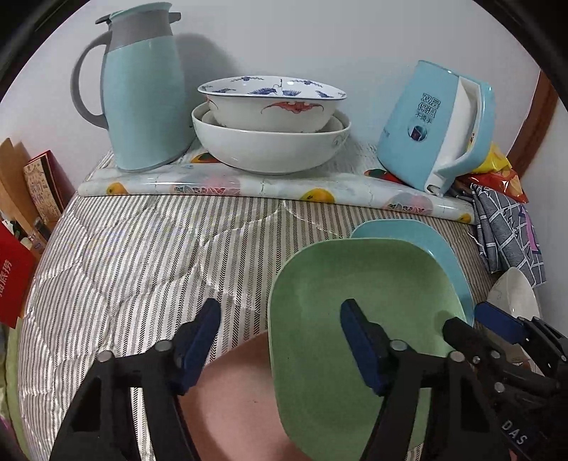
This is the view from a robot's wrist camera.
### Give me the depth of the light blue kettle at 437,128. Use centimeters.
Looks like 20.1 cm.

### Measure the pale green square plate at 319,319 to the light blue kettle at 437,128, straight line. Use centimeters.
Straight line: 28.1 cm.

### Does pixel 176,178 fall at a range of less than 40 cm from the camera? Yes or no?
yes

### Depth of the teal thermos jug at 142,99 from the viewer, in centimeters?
I'd estimate 17.6 cm.

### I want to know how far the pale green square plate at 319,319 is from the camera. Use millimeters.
That's 136 mm.

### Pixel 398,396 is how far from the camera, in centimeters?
I'd say 4.9 cm.

